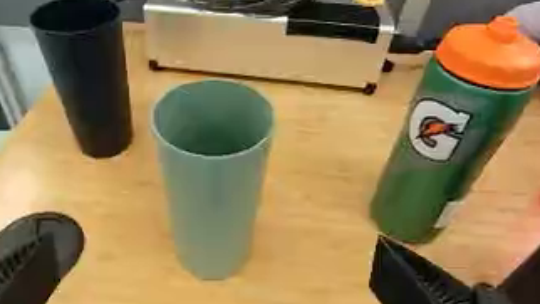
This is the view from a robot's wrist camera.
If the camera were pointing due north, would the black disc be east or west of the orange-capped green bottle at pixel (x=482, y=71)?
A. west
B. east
A.

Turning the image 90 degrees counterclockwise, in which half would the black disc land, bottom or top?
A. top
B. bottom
B.

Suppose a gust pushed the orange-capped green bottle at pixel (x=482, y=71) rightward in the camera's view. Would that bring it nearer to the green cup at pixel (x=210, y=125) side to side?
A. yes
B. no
B.

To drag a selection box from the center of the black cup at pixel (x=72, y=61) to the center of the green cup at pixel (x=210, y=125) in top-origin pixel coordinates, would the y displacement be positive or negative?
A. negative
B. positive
B.

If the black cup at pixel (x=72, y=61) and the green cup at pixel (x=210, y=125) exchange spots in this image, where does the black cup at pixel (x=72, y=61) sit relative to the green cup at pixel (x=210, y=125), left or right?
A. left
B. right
B.

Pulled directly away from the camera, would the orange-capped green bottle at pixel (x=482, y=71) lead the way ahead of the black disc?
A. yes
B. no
B.

